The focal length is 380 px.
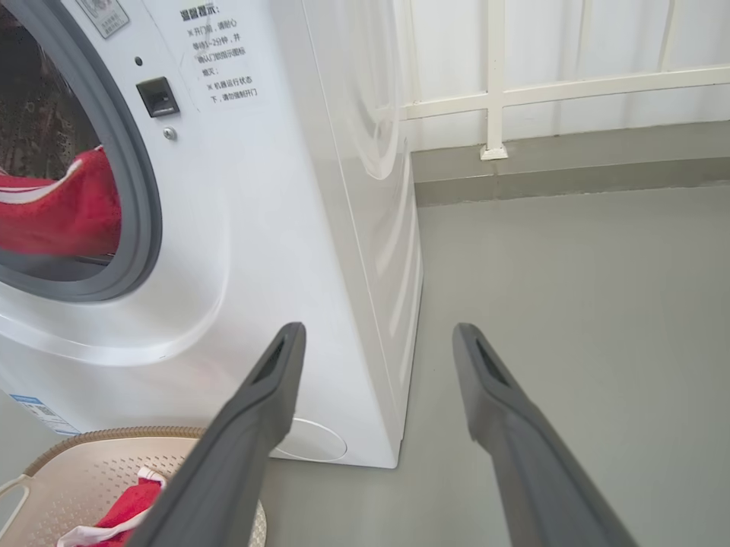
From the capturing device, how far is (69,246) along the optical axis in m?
0.34

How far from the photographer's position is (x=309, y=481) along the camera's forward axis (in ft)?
1.60

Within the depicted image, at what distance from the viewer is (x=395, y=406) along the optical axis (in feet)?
1.48

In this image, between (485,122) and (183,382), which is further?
(485,122)

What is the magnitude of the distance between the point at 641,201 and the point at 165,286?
3.204ft

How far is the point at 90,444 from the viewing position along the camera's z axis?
45.4cm

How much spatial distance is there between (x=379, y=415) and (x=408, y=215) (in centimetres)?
32.2

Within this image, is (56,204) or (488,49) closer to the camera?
(56,204)

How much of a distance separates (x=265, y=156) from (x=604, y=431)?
20.19 inches

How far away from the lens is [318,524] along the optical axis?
44.5cm

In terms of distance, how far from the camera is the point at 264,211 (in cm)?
25.5

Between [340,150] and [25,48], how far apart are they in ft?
1.78

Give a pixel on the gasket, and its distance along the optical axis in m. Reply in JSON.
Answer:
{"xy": [144, 227], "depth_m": 0.306}

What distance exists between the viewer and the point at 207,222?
0.29 meters

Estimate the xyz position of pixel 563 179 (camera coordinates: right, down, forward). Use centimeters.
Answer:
(49.6, -23.6, 92.6)

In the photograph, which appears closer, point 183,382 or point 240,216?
point 240,216

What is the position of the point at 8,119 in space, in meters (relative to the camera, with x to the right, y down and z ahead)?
(-0.473, -0.204, 0.471)

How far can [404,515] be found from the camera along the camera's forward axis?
43.4 cm
